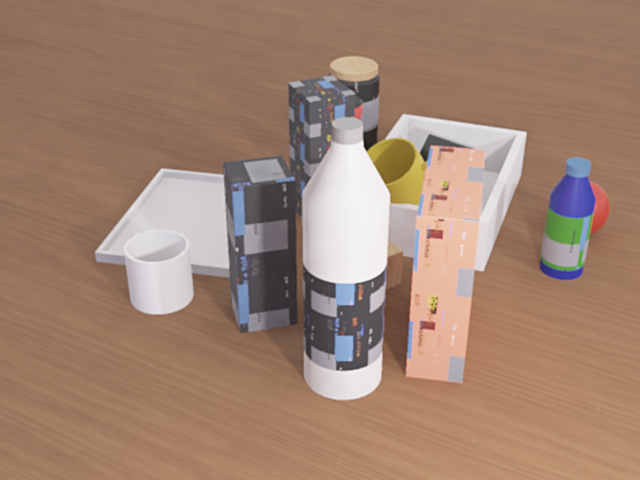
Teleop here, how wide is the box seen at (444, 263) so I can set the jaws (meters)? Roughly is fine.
0.06
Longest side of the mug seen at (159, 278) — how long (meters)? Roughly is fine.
0.11
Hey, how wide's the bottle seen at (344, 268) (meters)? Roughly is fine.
0.09
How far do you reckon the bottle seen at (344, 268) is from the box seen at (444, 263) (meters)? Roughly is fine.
0.11
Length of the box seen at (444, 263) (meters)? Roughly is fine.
0.26
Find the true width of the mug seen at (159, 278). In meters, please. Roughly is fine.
0.08
